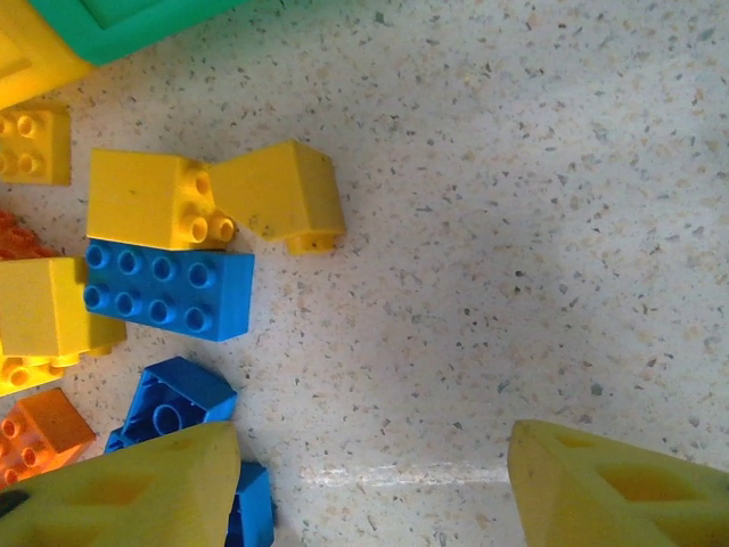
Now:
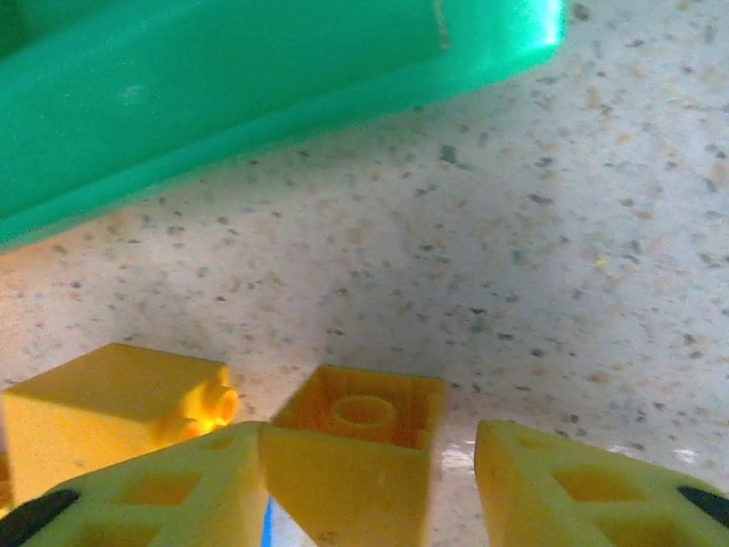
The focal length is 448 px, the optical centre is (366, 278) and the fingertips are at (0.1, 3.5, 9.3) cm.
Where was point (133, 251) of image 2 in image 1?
[180, 96]
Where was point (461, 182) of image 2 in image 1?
[387, 35]
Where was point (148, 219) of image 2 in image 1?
[193, 73]
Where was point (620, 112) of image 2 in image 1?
out of view
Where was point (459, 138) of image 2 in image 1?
[385, 7]
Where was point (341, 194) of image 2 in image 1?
[315, 47]
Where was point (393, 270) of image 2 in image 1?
[344, 95]
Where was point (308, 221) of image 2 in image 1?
[293, 66]
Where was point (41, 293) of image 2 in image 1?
[113, 131]
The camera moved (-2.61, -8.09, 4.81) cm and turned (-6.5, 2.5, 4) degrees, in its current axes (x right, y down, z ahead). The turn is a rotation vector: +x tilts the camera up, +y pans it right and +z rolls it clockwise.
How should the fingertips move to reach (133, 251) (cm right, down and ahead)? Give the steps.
Same point in image 1: (180, 96)
Lens distortion: small
Without the rotation = (180, 96) rotated by (6.5, -2.5, -4) degrees = (131, 45)
Disparity in y = 45 - 251 = -206 px
Pixels from centre = 45 - 278 = -233 px
Depth = (focal length × move down - pixels from centre × move ahead) / disparity = (448 × (-8.09) - (-233) × 4.81) / (-206) = (-3624.32 - (-1120.73)) / (-206) = -2503.59 / (-206) = 12.2 cm
Right of the camera = (x - centre x) × depth / focal length = (133 - 366) × 12.2 / 448 = -6.3 cm
Down from the camera = (y - centre y) × depth / focal length = (251 - 278) × 12.2 / 448 = -0.7 cm
From the fingertips = (right, down, depth) - fingertips = (-6.3, -0.7, 12.2) - (0.1, 3.5, 9.3) = (-6.4, -4.2, 2.9) cm
Is that point where the fingertips would close? no
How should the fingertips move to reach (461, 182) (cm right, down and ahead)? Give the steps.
Same point in image 1: (387, 35)
Lens distortion: small
Without the rotation = (387, 35) rotated by (6.5, -2.5, -4) degrees = (348, -36)
Disparity in y = -36 - 182 = -218 px
Pixels from centre = -36 - 278 = -314 px
Depth = (focal length × move down - pixels from centre × move ahead) / disparity = (448 × (-8.09) - (-314) × 4.81) / (-218) = (-3624.32 - (-1510.34)) / (-218) = -2113.98 / (-218) = 9.7 cm
Right of the camera = (x - centre x) × depth / focal length = (461 - 366) × 9.7 / 448 = 2.1 cm
Down from the camera = (y - centre y) × depth / focal length = (182 - 278) × 9.7 / 448 = -2.1 cm
From the fingertips = (right, down, depth) - fingertips = (2.1, -2.1, 9.7) - (0.1, 3.5, 9.3) = (2.0, -5.6, 0.4) cm
Is that point where the fingertips would close? no
